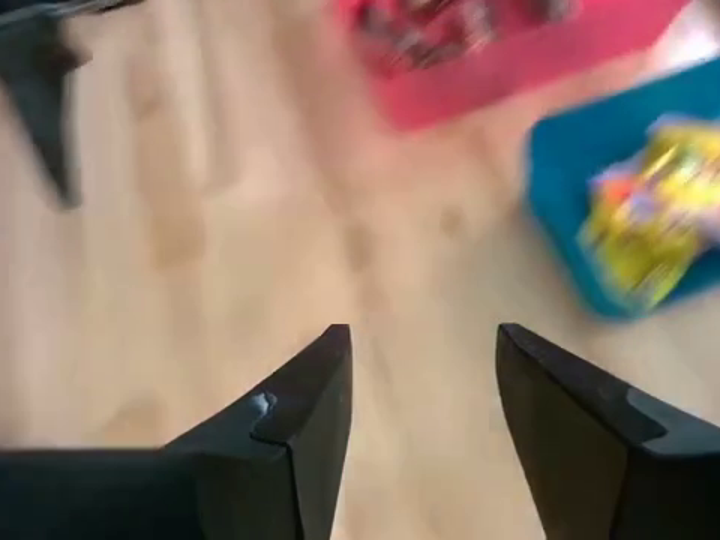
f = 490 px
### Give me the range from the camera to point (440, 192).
340 millimetres.

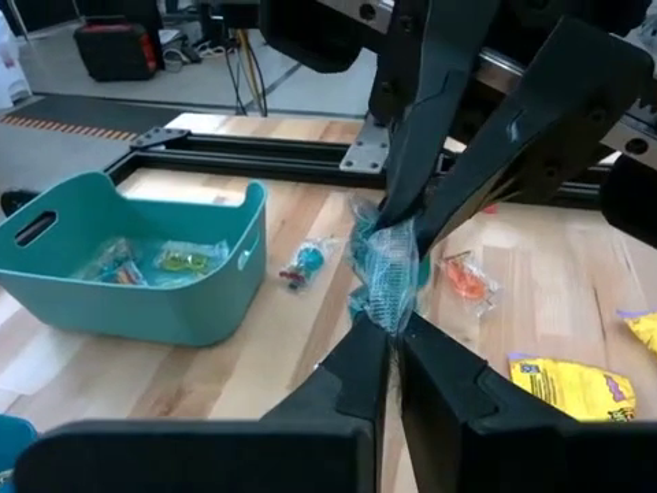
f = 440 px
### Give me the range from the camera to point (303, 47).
179 millimetres.

